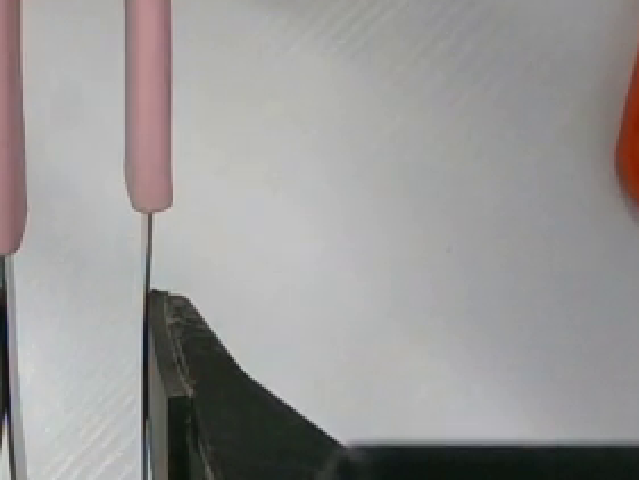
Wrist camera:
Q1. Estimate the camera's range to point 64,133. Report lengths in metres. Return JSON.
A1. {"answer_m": 0.33}

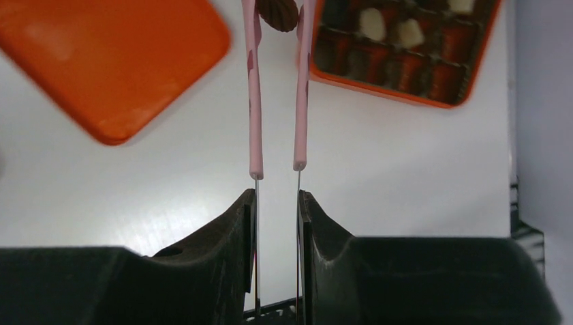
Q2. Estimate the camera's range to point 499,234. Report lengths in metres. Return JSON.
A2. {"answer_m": 0.43}

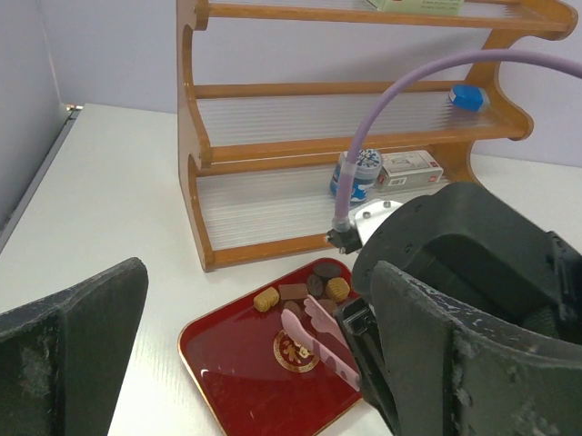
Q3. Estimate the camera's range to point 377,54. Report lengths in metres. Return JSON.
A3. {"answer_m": 0.66}

